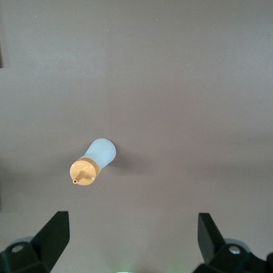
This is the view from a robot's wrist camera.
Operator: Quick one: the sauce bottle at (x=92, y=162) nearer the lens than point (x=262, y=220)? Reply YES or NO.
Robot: YES
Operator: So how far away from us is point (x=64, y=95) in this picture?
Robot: About 568 millimetres.
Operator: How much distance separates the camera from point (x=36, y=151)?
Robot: 612 millimetres, roughly.
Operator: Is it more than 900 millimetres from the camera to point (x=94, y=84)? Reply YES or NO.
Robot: NO
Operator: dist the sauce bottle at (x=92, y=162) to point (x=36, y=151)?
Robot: approx 253 millimetres
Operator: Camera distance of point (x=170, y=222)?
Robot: Estimated at 617 millimetres.
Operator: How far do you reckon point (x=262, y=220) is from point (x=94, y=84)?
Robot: About 585 millimetres, straight-line.
